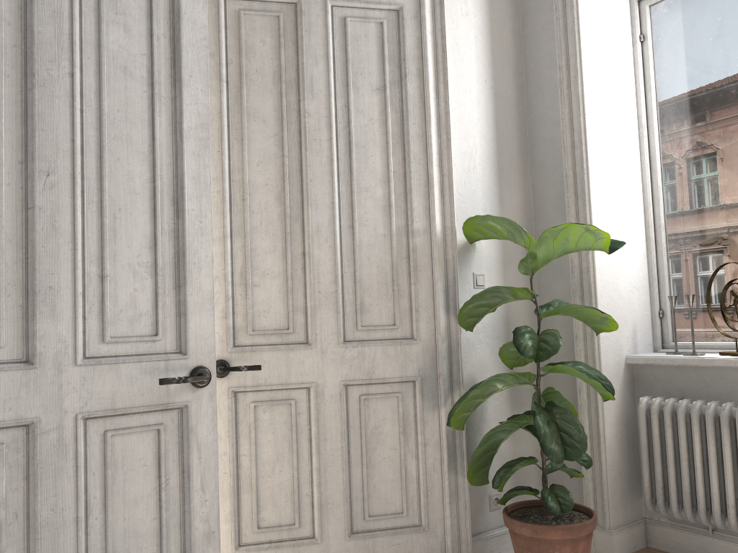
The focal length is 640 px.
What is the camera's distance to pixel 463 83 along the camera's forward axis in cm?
320

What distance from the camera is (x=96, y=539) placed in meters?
2.10

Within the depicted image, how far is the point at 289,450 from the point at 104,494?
2.88ft

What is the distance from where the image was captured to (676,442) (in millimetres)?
2929

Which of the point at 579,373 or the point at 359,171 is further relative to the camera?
the point at 359,171

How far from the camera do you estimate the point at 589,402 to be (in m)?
3.13

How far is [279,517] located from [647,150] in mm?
2621

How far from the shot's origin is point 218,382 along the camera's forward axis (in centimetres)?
276

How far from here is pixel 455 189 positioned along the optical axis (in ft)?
10.2

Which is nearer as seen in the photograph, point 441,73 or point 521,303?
point 441,73

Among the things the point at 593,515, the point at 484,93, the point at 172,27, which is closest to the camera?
the point at 172,27

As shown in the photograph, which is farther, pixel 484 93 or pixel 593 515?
pixel 484 93

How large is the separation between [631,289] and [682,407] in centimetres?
67

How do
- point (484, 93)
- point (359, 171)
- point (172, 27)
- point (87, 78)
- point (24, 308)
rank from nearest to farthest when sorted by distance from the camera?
point (24, 308) < point (87, 78) < point (172, 27) < point (359, 171) < point (484, 93)

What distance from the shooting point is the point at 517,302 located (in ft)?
10.9

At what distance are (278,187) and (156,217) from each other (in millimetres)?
733

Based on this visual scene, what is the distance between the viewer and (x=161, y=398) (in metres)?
2.24

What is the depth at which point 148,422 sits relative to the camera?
2225 millimetres

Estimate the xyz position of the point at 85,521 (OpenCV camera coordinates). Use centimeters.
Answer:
(-92, 78, 208)

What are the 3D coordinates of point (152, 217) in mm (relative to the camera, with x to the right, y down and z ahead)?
(-776, -233, 2289)

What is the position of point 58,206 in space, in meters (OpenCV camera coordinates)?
(-1.02, -0.25, 2.09)

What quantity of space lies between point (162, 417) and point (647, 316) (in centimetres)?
246

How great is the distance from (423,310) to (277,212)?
0.81 m
